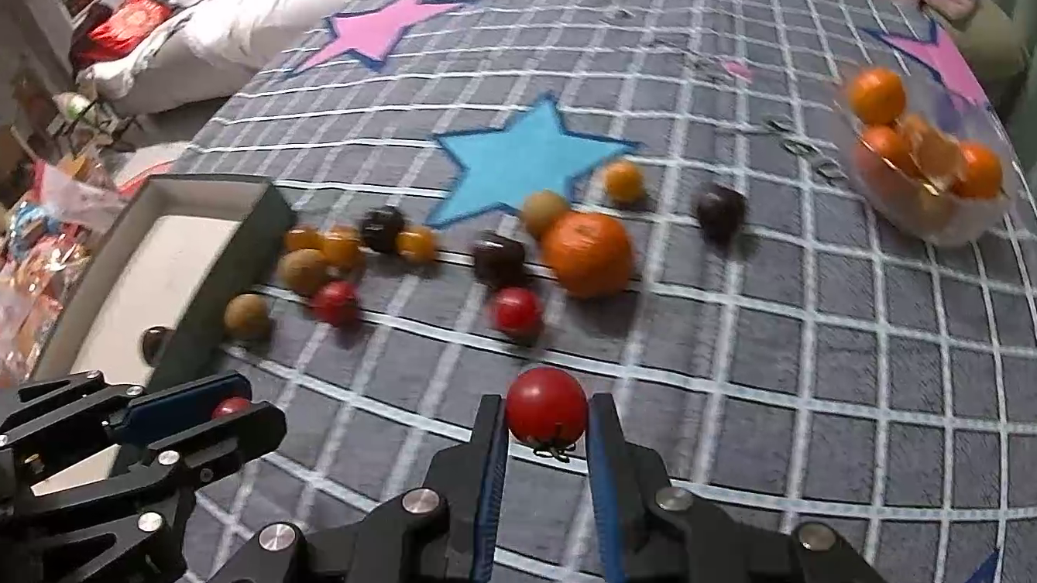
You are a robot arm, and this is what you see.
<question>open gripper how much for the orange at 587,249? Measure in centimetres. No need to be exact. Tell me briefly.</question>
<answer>About 4 cm.</answer>
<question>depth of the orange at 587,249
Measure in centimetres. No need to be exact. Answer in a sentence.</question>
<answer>That's 20 cm.</answer>
